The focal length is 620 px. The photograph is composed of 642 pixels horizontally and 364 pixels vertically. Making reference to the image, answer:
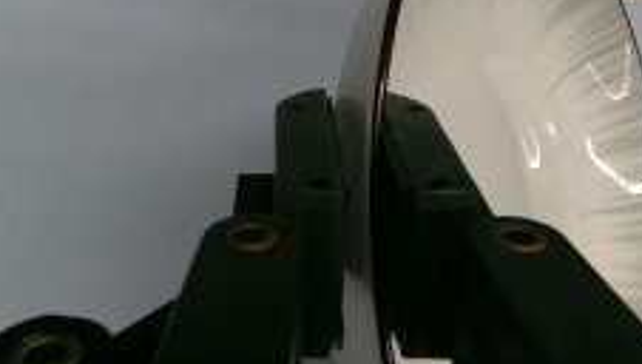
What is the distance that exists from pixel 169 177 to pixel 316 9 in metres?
0.09

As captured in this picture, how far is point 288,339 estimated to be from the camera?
60 mm

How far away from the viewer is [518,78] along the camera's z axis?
19.3cm

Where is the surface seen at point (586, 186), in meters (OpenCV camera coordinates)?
(0.087, 0.001, 0.204)

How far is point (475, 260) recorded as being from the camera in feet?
0.24

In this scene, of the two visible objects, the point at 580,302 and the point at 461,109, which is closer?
the point at 580,302

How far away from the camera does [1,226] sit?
17.1cm

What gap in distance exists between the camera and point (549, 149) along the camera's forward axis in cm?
20.1

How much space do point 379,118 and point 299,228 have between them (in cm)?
2.6

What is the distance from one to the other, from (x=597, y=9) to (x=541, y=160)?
51 mm

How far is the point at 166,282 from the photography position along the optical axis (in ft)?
0.62

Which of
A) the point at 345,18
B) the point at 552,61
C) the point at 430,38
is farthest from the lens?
the point at 345,18

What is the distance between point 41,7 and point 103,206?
6.7cm

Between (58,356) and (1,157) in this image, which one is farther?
(1,157)

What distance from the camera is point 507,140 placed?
0.636ft

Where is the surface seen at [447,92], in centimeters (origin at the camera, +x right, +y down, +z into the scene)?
(3.6, -2.6, 17.8)

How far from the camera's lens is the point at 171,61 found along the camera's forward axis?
0.679 feet

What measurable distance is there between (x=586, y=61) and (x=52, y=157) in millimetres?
170

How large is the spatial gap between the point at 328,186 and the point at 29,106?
13.2 centimetres

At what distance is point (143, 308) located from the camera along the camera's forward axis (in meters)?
0.18

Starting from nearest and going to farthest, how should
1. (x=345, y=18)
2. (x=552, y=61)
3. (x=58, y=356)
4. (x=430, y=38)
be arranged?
(x=58, y=356) < (x=430, y=38) < (x=552, y=61) < (x=345, y=18)

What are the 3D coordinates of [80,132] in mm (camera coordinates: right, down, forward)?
(-74, -15, 188)
